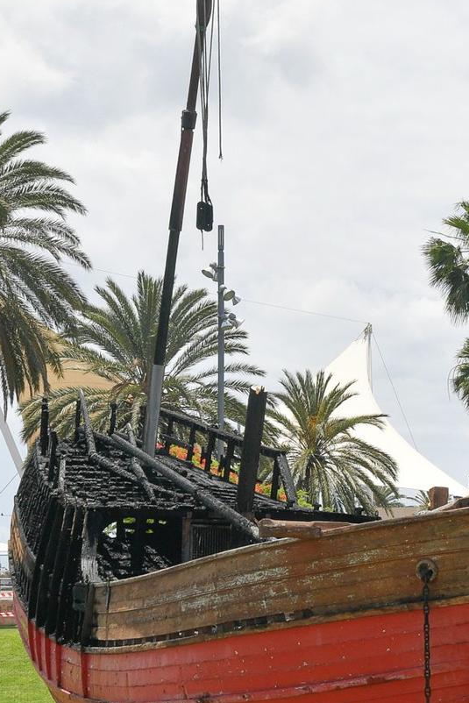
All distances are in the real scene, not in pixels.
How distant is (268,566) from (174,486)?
6.87 metres

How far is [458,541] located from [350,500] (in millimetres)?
37298

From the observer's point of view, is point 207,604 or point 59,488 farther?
point 59,488

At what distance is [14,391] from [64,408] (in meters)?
2.53

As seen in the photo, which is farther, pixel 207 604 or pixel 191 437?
pixel 191 437

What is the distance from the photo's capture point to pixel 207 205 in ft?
67.2

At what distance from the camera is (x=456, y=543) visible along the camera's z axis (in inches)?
400

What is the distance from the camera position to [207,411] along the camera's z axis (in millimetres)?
42742

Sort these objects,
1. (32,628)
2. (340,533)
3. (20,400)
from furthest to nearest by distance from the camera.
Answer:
1. (20,400)
2. (32,628)
3. (340,533)

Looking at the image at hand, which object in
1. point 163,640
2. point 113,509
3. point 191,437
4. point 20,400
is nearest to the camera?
point 163,640

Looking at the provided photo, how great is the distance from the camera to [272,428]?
141ft

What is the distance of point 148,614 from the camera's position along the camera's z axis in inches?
509

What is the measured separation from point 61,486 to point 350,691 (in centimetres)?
787

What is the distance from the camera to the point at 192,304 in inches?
1687

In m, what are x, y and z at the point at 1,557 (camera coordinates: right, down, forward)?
(-12.69, 11.18, 74.42)

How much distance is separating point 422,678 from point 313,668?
3.03ft

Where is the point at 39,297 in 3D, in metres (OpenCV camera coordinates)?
(-5.40, -1.51, 37.36)

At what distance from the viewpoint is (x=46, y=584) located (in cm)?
1791

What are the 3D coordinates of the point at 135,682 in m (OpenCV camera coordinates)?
(-0.96, 3.20, 13.33)

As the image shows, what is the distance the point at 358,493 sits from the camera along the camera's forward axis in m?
46.4

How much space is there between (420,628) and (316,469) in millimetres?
36780

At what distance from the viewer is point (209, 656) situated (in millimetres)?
11793

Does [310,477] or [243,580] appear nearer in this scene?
[243,580]
